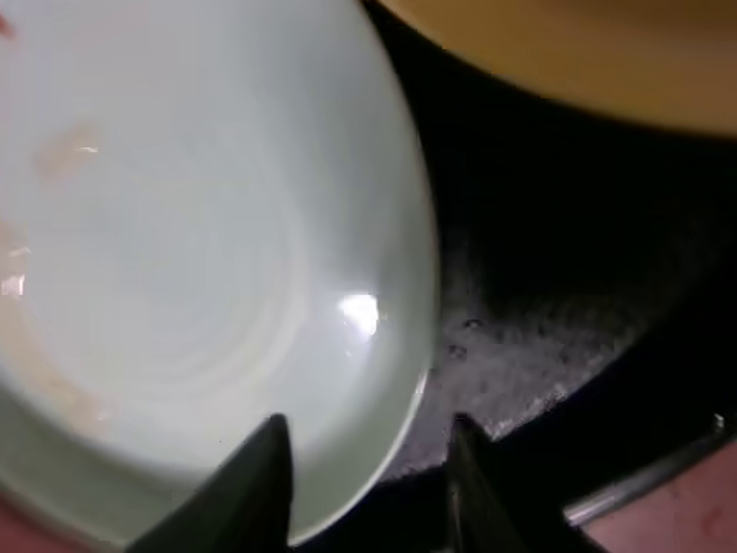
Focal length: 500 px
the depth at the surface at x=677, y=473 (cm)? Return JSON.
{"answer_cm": 9.9}

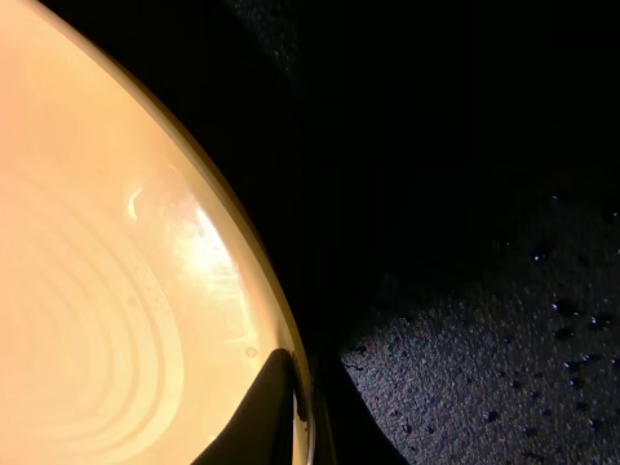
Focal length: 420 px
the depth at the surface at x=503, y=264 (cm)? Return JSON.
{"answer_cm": 8.5}

